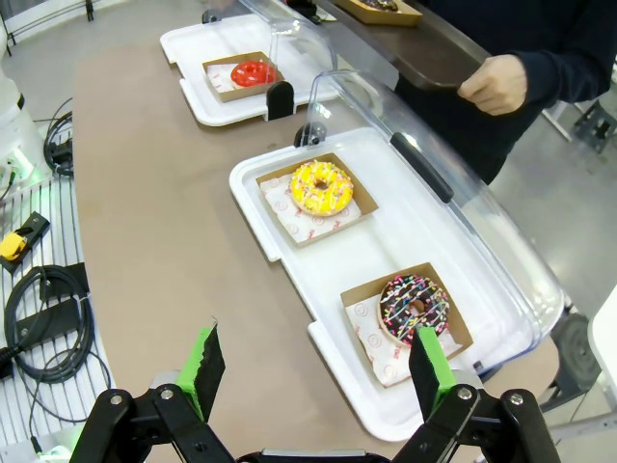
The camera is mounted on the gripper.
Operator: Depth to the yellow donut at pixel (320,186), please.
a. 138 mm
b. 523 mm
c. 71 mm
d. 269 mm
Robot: b
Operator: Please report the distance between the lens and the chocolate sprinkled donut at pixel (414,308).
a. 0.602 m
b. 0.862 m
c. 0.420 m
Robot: c
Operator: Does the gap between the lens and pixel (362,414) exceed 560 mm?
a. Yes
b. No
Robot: b
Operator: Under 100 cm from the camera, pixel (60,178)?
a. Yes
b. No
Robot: a
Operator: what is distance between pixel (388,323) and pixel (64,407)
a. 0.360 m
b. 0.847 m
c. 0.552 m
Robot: c
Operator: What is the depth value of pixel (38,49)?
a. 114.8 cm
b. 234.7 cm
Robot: b
